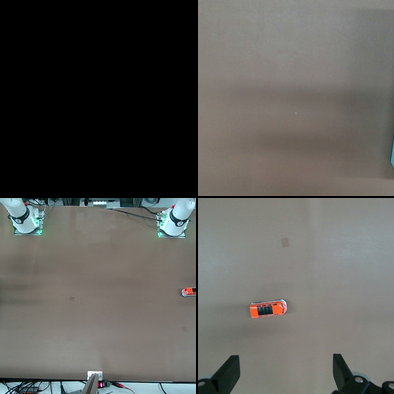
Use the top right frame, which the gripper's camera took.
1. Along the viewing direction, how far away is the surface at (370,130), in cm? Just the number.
55.7
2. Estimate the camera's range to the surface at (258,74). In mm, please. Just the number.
540
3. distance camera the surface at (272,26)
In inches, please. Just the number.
20.7
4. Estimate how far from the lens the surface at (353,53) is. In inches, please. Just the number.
21.0
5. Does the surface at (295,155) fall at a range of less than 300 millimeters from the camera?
No.
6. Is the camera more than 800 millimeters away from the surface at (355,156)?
No.
